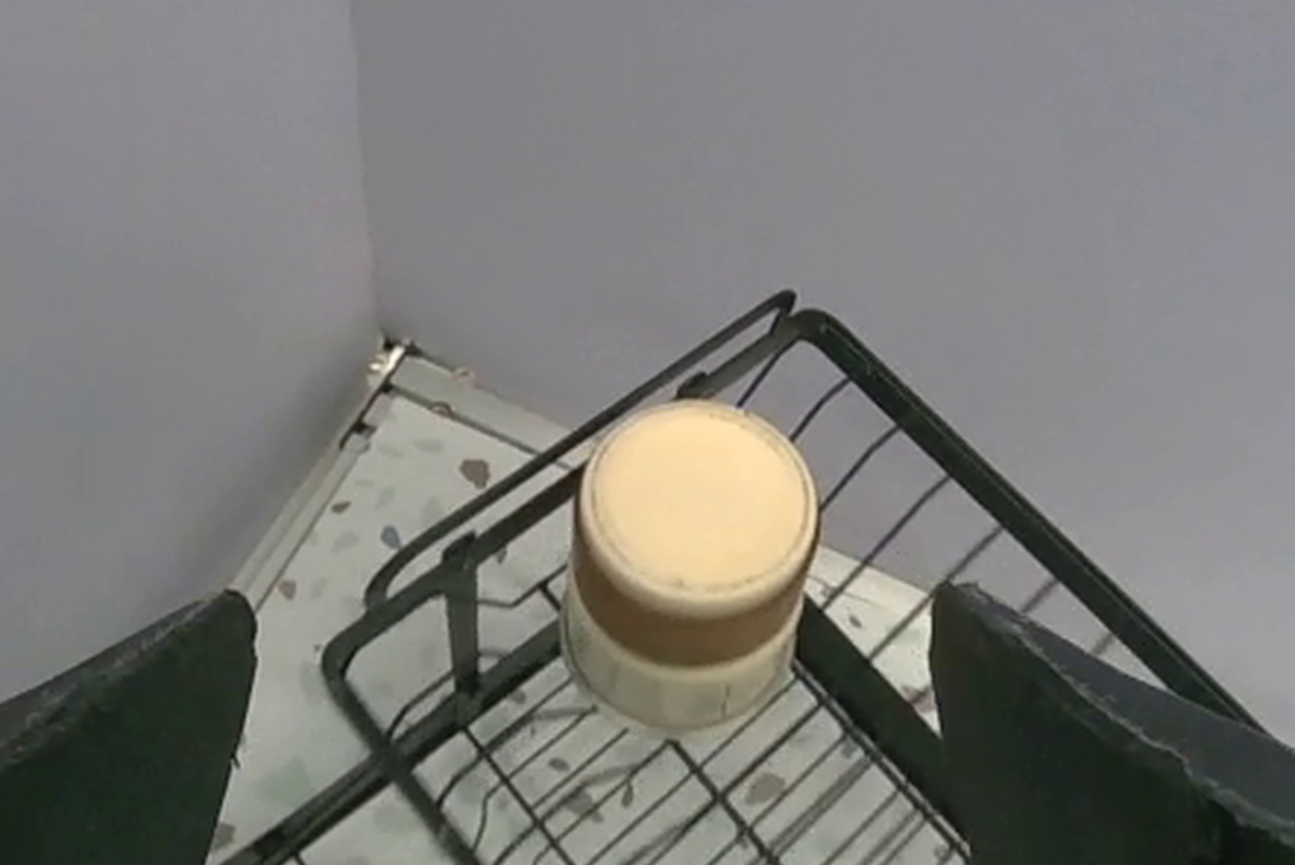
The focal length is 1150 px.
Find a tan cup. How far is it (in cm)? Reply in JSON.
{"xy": [692, 511], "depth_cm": 30.6}
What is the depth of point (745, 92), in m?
0.427
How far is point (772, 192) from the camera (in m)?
0.462
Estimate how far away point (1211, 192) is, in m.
0.376
